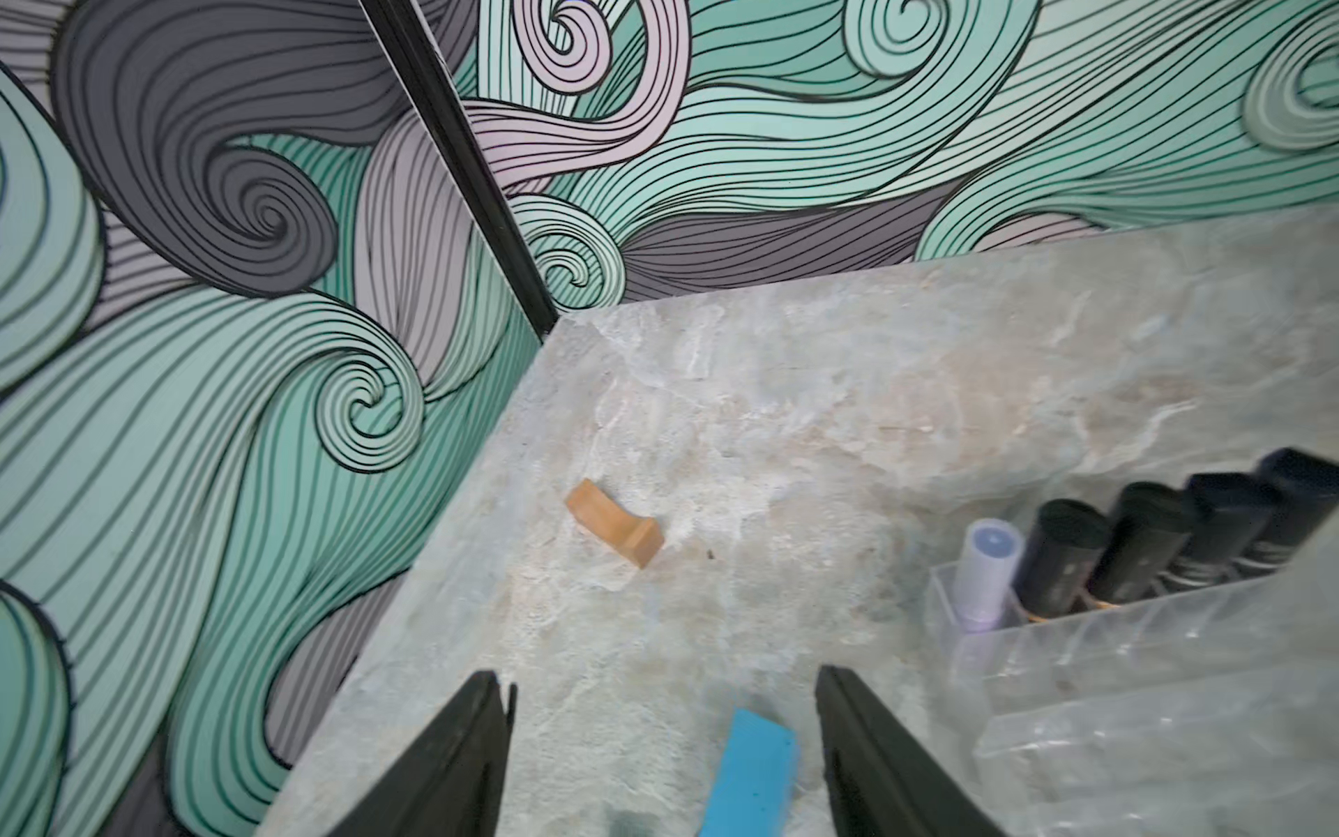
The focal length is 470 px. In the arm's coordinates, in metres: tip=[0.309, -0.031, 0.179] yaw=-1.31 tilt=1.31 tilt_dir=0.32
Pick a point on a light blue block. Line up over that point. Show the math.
Light blue block: at (755, 777)
Spot straight below the gripper: below the picture
Gap right in the picture ≈ 0.006 m
Gap up in the picture ≈ 0.018 m
Picture right, in the arm's axes = (cos(yaw), sin(yaw)) = (cos(-1.31), sin(-1.31)) = (0.258, -0.966)
Picture up, in the arm's axes = (-sin(yaw), cos(yaw)) = (0.966, 0.258)
Move = gap right · picture right + gap up · picture up = 0.006 · (0.258, -0.966) + 0.018 · (0.966, 0.258) = (0.019, -0.001) m
Target = tip + move = (0.309, -0.031) + (0.019, -0.001) = (0.328, -0.032) m
Length of the move = √(0.019² + (-0.001)²) = 0.019 m
Lined up before the move (within 0.02 m)? 0.019 < 0.02, so yes
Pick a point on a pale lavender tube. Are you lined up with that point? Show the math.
Pale lavender tube: at (992, 545)
Spot straight below the gripper: below the picture
Gap right in the picture ≈ 0.105 m
Gap up in the picture ≈ 0.061 m
Picture right, in the arm's axes = (cos(yaw), sin(yaw)) = (cos(-1.31), sin(-1.31)) = (0.258, -0.966)
Picture up, in the arm's axes = (-sin(yaw), cos(yaw)) = (0.966, 0.258)
Move = gap right · picture right + gap up · picture up = 0.105 · (0.258, -0.966) + 0.061 · (0.966, 0.258) = (0.086, -0.086) m
Target = tip + move = (0.309, -0.031) + (0.086, -0.086) = (0.395, -0.117) m
Length of the move = √(0.086² + (-0.086)²) = 0.122 m
Lined up (within 0.02 m)? 0.122 ≥ 0.02, so no
